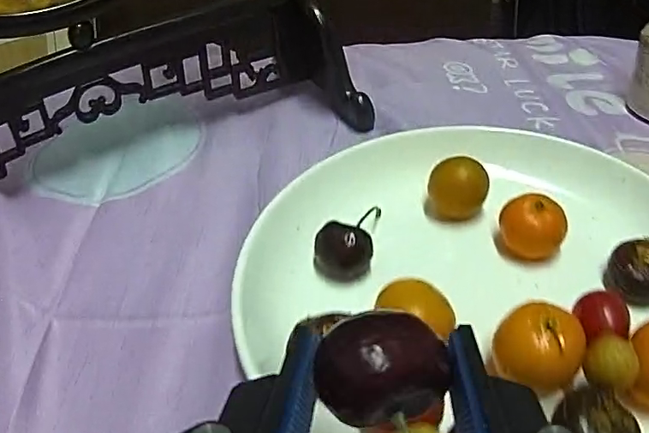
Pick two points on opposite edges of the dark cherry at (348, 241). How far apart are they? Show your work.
Physical size ≈ 3.0 cm
Endpoints: (315, 236), (373, 246)
Size in the image = sqrt((373 - 315)^2 + (246 - 236)^2) = 59 px
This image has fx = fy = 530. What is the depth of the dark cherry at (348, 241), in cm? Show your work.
Distance = focal length * physical size / size in the image = 530 * 3.0 / 59 = 26.9 cm
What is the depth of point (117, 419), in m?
0.20
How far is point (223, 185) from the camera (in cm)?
34.9
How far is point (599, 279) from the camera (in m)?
0.27
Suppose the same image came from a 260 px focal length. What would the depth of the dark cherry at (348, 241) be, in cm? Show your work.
Distance = focal length * physical size / size in the image = 260 * 3.0 / 59 = 13.2 cm
